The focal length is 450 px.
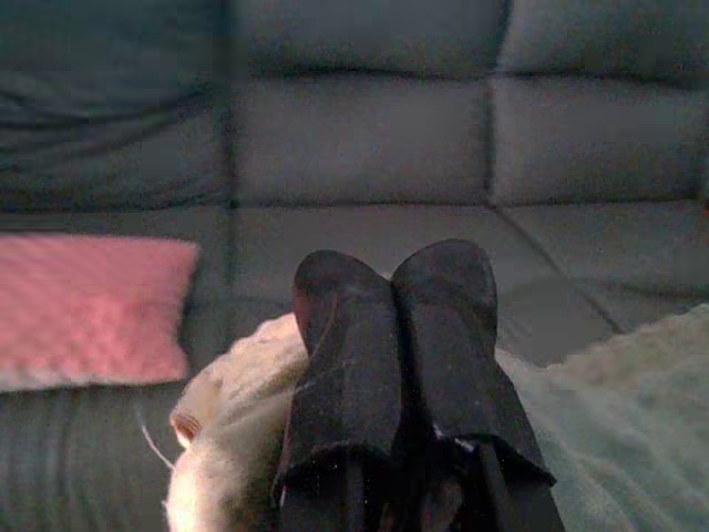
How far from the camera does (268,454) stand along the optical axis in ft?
0.240

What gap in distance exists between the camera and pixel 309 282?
0.319 feet

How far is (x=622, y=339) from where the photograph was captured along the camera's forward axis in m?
0.168

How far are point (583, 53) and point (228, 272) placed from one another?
32.05 inches

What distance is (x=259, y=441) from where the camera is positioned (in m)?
0.074

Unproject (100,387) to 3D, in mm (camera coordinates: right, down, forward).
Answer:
(-264, 124, 455)

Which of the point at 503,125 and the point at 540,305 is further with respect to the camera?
the point at 503,125

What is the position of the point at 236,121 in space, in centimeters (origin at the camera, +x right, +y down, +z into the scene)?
(-23.4, -27.3, 85.5)

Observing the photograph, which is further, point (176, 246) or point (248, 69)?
point (248, 69)

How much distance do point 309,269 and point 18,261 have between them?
20.41 inches

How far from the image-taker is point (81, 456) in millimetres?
428

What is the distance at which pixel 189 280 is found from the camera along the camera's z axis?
59.2 centimetres

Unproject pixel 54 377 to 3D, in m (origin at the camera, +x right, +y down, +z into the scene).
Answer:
(-0.290, 0.107, 0.425)

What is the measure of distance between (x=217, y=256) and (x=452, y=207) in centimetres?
46.7

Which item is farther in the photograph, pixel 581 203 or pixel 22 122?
pixel 581 203

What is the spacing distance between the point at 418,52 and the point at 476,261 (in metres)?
0.858

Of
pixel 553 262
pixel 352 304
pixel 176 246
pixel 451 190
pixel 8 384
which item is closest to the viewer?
pixel 352 304

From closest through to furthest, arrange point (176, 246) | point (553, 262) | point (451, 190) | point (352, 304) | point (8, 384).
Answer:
1. point (352, 304)
2. point (8, 384)
3. point (176, 246)
4. point (553, 262)
5. point (451, 190)

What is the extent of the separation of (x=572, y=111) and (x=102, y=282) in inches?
35.53

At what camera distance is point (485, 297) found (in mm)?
89

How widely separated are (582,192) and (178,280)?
82.4cm

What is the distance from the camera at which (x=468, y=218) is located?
872mm

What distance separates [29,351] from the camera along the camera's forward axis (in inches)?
16.27
